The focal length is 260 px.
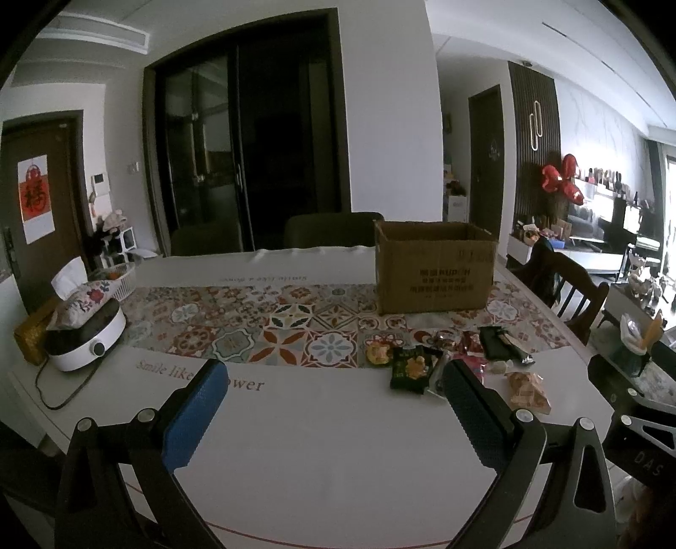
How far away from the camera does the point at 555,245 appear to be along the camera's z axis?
6.025 ft

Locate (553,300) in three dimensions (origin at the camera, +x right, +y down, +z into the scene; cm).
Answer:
(68.5, 4.0, 60.1)

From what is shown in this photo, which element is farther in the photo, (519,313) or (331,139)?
(331,139)

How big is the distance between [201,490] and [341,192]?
1.586 metres

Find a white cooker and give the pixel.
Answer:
[87,338]

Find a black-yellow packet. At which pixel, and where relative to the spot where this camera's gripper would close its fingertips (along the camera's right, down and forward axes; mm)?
(409, 366), offset (104, 77, 214)

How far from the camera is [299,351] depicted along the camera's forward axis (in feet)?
1.377

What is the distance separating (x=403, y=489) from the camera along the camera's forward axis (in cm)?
20.1

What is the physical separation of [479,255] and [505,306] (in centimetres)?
16.3

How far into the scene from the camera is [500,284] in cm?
58.1

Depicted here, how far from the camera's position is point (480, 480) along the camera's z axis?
0.621ft

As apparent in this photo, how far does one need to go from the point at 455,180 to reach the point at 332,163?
9.261 feet

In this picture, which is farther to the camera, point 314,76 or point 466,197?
point 466,197

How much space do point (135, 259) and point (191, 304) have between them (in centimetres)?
163.9

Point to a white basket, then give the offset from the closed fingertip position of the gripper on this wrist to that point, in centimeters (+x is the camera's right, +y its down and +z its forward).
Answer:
(124, 280), offset (-68.0, -5.6, 50.4)

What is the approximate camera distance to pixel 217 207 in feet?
5.746

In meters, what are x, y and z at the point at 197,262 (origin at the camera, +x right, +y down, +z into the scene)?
(-0.518, -0.091, 0.880)

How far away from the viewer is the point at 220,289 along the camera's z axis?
2.155 feet

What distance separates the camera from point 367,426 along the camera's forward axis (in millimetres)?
283
